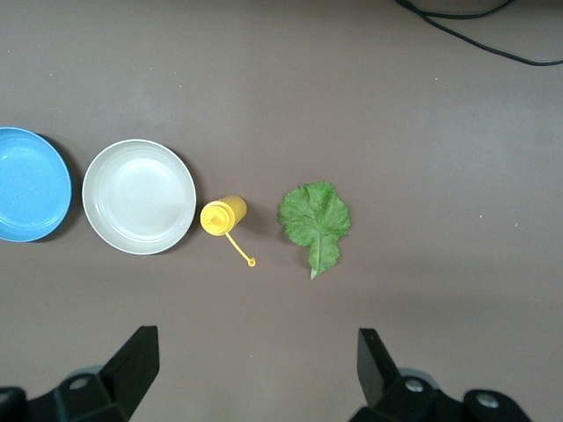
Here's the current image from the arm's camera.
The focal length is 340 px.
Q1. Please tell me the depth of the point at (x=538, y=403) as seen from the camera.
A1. It's about 0.635 meters away.

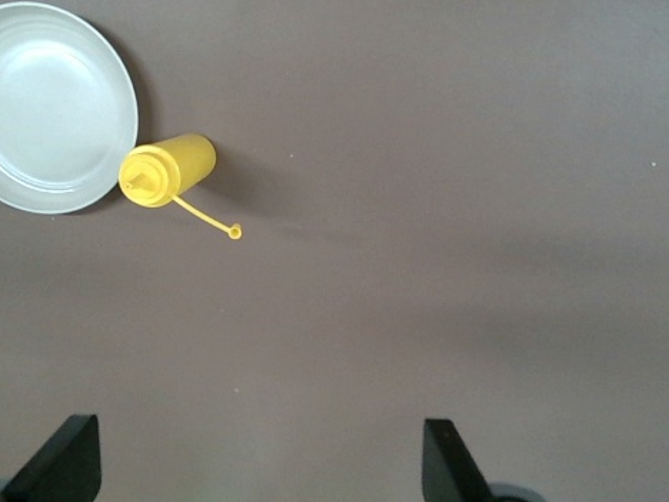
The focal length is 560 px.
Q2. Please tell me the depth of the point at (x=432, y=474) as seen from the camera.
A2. It's about 0.140 meters away.

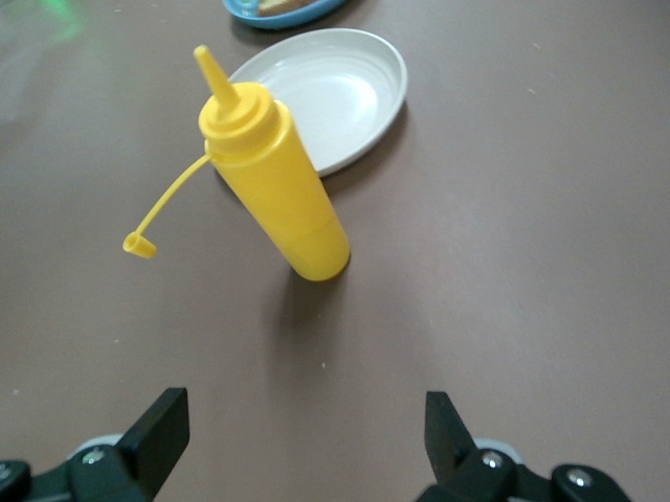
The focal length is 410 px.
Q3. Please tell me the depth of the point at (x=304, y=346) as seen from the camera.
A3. It's about 0.288 meters away.

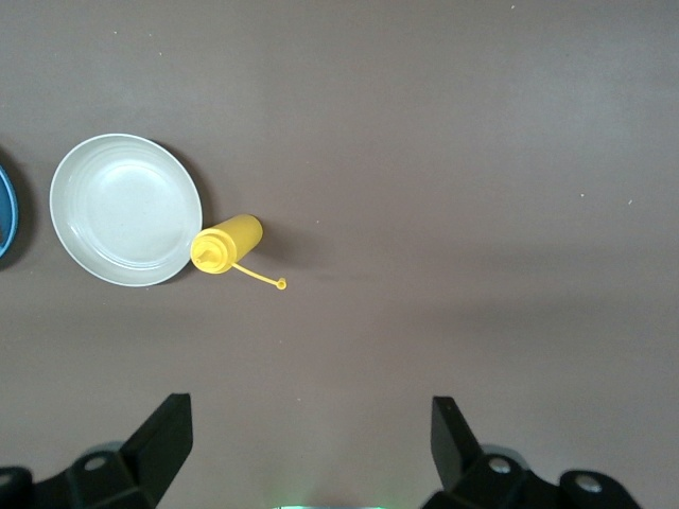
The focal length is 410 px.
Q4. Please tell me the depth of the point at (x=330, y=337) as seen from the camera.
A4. It's about 0.588 meters away.

